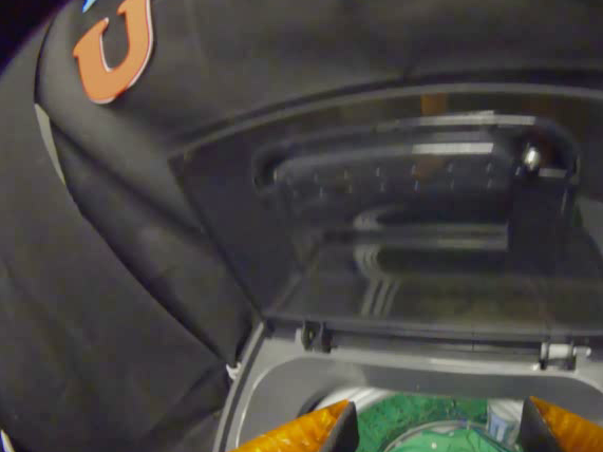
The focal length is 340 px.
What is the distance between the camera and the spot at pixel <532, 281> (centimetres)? 18.5 centimetres
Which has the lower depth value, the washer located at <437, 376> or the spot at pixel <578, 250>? the spot at pixel <578, 250>
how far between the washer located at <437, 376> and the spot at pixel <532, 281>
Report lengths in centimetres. 11.9 centimetres
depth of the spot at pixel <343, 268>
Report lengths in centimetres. 24.8 centimetres
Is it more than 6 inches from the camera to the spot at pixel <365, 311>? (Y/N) Y
